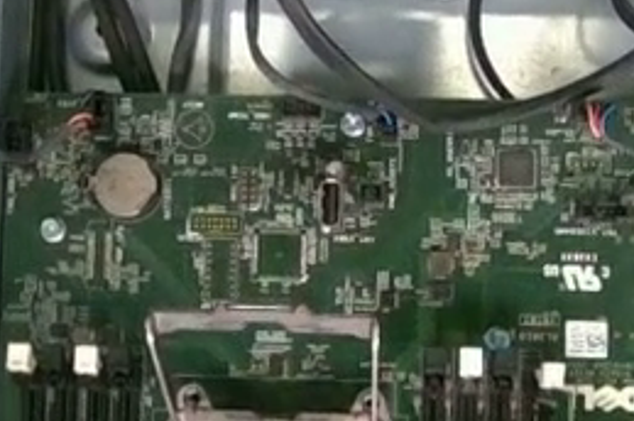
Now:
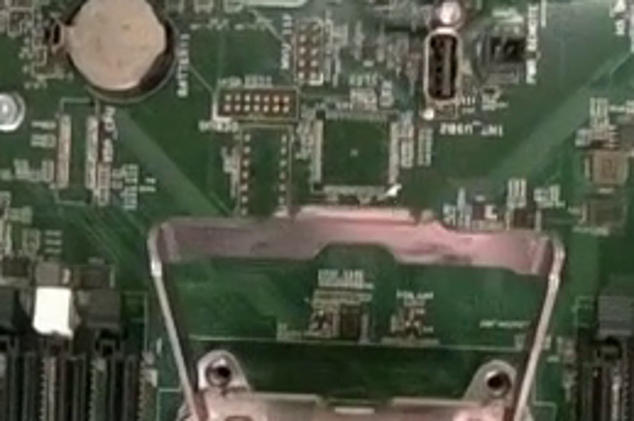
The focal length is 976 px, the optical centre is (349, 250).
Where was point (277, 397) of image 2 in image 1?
[229, 413]
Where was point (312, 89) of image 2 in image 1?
[251, 214]
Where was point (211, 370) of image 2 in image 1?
[186, 397]
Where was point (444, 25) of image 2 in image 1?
[331, 176]
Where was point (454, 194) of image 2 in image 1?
[342, 281]
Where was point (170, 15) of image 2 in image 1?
[159, 167]
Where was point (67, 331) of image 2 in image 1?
[94, 372]
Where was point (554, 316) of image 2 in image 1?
[404, 361]
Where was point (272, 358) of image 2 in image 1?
[226, 388]
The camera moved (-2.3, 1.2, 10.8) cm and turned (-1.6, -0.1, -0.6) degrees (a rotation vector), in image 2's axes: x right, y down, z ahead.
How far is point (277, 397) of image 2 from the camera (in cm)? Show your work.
In image 1: (229, 413)
Lens distortion: small
Without the rotation = (229, 413) rotated by (1.6, 0.1, 0.6) degrees = (230, 384)
Parallax in x = 230 - 277 = -47 px
Pixels from centre = 230 - 349 = -119 px
Depth = (focal length × move right - pixels from centre × move ahead) / parallax = (976 × (-2.3) - (-119) × 10.8) / (-47) = (-2244.8 - (-1285.2)) / (-47) = -959.6 / (-47) = 20.4 cm
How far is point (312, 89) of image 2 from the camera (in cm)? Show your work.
In image 1: (251, 214)
Lens distortion: small
Without the rotation = (251, 214) rotated by (1.6, 0.1, 0.6) degrees = (253, 186)
Parallax in y = 186 - 89 = 97 px
Pixels from centre = 186 - 250 = -64 px
Depth = (focal length × move down - pixels from centre × move ahead) / parallax = (976 × 1.2 - (-64) × 10.8) / 97 = (1171.2 - (-691.2)) / 97 = 1862.4 / 97 = 19.2 cm
